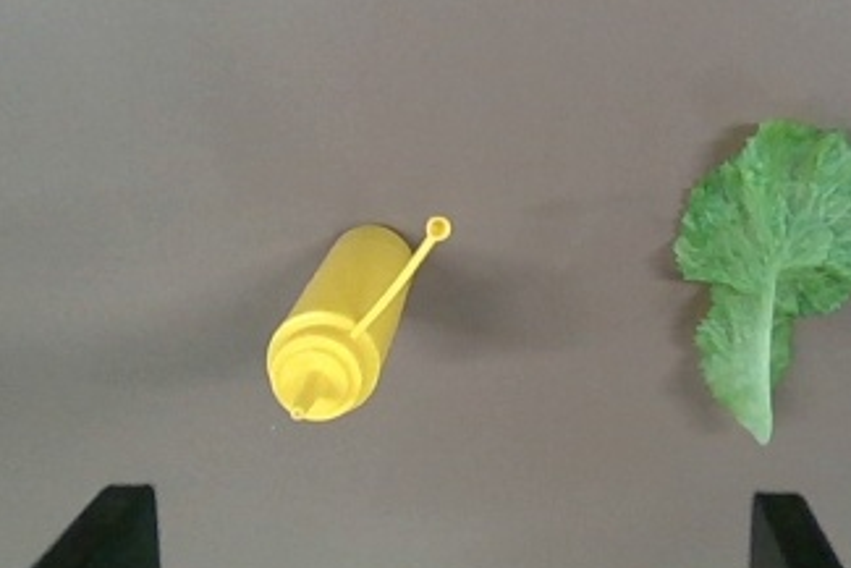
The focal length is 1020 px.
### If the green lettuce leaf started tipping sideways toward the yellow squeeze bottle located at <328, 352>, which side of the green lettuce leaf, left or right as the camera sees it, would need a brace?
Left

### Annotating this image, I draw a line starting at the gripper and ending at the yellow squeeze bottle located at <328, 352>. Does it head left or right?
Left

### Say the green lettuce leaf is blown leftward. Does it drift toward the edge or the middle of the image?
The middle

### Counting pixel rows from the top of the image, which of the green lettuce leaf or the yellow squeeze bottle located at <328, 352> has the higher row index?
The yellow squeeze bottle

